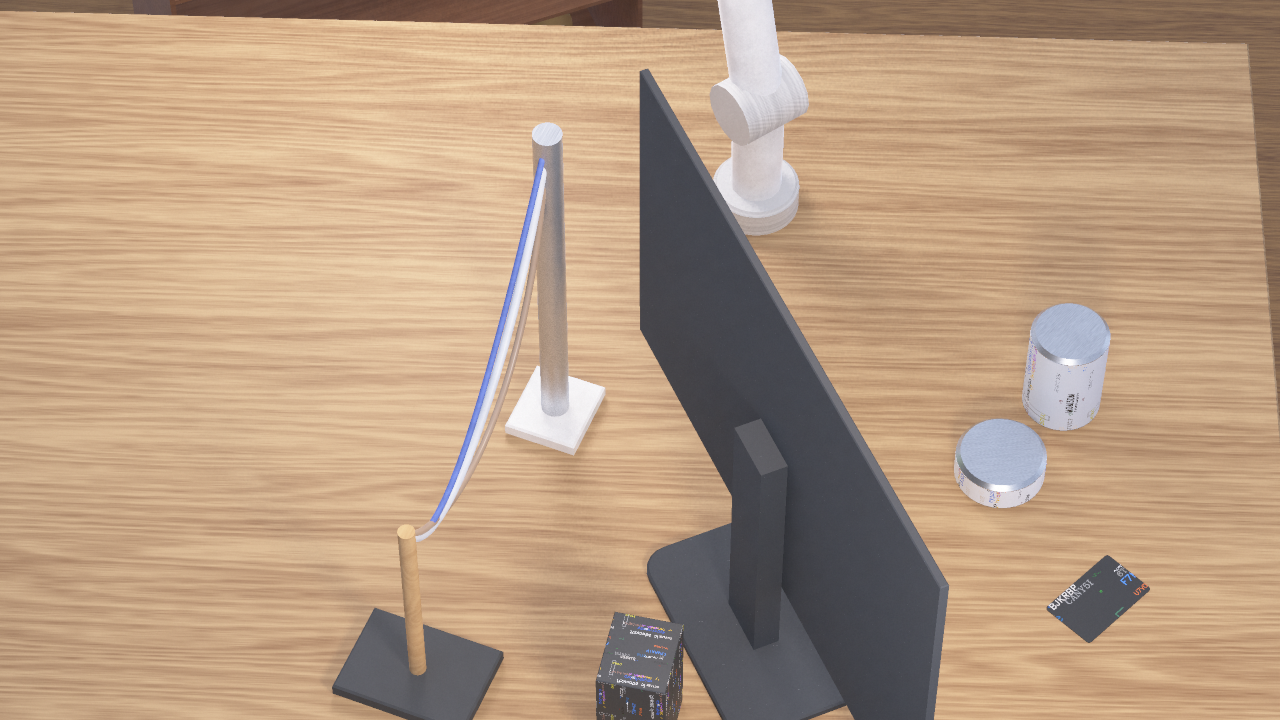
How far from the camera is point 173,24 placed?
390.8 cm

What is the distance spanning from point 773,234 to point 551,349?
33.9cm

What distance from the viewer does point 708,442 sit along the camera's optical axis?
3447mm

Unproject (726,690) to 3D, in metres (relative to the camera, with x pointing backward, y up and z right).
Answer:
(-3.402, -0.297, 0.078)

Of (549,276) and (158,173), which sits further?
(158,173)

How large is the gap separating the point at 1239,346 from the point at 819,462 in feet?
2.233

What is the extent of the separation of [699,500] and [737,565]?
168 millimetres

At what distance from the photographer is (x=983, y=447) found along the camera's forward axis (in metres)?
3.536

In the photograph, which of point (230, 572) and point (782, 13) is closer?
point (230, 572)

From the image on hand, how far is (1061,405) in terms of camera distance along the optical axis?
355.4cm

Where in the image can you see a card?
(1098, 598)

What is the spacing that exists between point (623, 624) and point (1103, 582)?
0.474 m

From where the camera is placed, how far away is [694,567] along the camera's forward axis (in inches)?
137.15

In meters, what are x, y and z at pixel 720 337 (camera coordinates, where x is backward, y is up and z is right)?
(-3.295, 0.020, 0.070)

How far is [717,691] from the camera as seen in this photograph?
3402 millimetres

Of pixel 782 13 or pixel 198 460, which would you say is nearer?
pixel 198 460

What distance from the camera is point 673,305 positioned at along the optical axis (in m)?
3.407

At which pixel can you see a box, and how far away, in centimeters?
(641, 670), 328.1 centimeters

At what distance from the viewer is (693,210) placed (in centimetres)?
324.5
